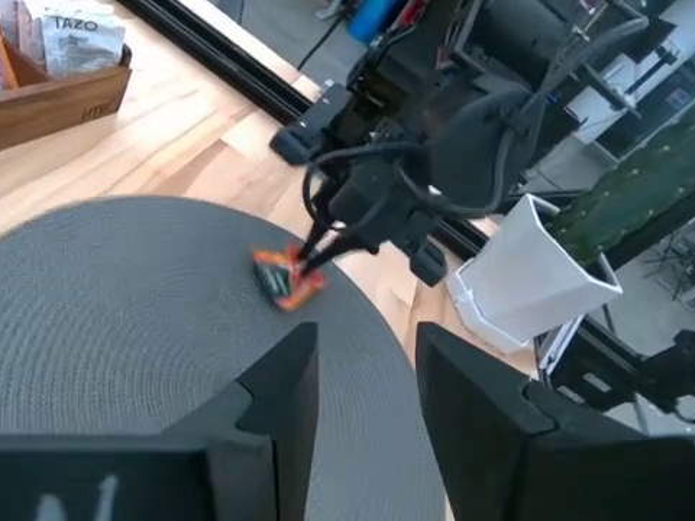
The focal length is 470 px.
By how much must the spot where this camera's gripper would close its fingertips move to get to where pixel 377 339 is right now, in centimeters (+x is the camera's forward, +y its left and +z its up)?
(33.7, -2.3, -5.5)

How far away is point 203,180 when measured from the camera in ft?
1.479

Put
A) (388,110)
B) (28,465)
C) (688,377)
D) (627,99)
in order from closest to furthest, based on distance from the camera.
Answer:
(28,465)
(388,110)
(688,377)
(627,99)

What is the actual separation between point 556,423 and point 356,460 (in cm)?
31.5

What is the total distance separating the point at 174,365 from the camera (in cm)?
31.0

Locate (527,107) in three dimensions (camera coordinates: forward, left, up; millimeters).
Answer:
(279, -105, 90)

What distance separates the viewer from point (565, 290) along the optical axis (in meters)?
0.489

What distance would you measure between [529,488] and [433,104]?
0.279 metres

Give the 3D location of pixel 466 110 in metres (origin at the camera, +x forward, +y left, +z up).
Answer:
(0.273, -0.069, 0.086)

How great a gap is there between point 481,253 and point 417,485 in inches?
11.54

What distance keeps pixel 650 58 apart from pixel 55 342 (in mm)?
4173

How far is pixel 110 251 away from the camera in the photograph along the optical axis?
1.105ft

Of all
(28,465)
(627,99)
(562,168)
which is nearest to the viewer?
(28,465)

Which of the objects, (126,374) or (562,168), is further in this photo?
(562,168)

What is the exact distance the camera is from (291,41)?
3.213 meters

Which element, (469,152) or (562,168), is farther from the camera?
(562,168)

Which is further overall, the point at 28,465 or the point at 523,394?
the point at 523,394

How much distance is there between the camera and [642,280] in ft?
14.038

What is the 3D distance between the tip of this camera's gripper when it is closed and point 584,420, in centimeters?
5.4

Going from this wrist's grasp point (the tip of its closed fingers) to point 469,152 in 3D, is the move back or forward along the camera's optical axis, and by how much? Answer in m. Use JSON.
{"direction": "forward", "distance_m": 0.173}

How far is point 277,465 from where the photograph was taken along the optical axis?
6.1 cm

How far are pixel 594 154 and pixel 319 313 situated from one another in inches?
208.45

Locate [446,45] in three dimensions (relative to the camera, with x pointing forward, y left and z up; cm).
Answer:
(32.3, -6.7, 14.7)

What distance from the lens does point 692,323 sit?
4.299 m

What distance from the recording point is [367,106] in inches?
22.88

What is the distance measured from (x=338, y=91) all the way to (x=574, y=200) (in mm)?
374

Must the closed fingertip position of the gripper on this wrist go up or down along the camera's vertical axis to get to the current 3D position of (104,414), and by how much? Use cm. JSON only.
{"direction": "down", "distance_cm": 7.0}
